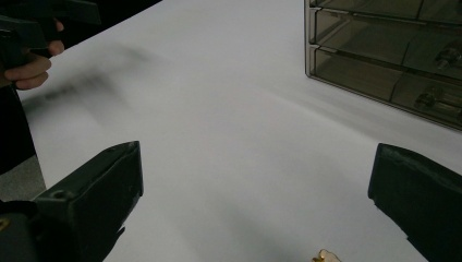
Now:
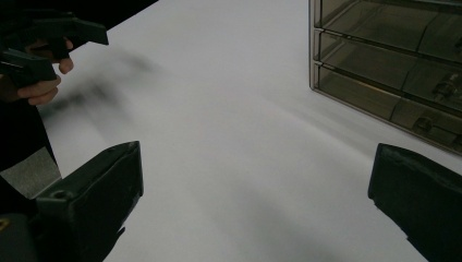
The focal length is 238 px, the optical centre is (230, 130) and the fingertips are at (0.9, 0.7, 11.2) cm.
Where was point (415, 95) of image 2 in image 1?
[416, 69]
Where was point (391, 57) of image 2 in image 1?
[391, 29]
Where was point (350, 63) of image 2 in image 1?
[350, 43]
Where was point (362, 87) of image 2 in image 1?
[361, 68]
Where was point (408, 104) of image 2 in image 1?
[409, 79]
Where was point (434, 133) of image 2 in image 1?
[437, 108]
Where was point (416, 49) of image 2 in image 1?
[417, 16]
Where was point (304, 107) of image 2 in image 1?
[301, 94]
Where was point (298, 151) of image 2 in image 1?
[296, 136]
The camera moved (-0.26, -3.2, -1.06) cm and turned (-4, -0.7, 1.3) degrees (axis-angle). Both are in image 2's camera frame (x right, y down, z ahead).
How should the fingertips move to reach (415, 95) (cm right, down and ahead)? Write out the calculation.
Same point in image 1: (416, 69)
Lens distortion: small
With the camera's turn undone = (416, 69) rotated by (4, 0.7, -1.3) degrees = (423, 46)
Disparity in y = 46 - 95 = -49 px
Pixels from centre = 46 - 130 = -84 px
Depth = (focal length · move down - pixels from centre · move ahead) / disparity = (238 · (-3.2) - (-84) · (-1.06)) / (-49) = (-761.6 - 89.04) / (-49) = -850.64 / (-49) = 17.4 cm
Right of the camera ≈ 13.7 cm
Down from the camera ≈ -2.6 cm
Offset = (right, down, depth) - fingertips = (13.7, -2.6, 17.4) - (0.9, 0.7, 11.2) = (12.8, -3.3, 6.2) cm
If I closed now, would that point be between the fingertips? no
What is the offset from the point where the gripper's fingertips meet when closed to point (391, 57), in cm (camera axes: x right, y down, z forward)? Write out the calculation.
Same point in image 1: (391, 29)
Lens distortion: small
With the camera's turn undone = (391, 29) rotated by (4, 0.7, -1.3) degrees = (398, 4)
Disparity in y = 4 - 57 = -53 px
Pixels from centre = 4 - 130 = -126 px
Depth = (focal length · move down - pixels from centre · move ahead) / disparity = (238 · (-3.2) - (-126) · (-1.06)) / (-53) = (-761.6 - 133.56) / (-53) = -895.16 / (-53) = 16.9 cm
Right of the camera ≈ 11.6 cm
Down from the camera ≈ -5.3 cm
Offset = (right, down, depth) - fingertips = (11.6, -5.3, 16.9) - (0.9, 0.7, 11.2) = (10.7, -6.0, 5.7) cm
If I closed now, would that point be between the fingertips? no
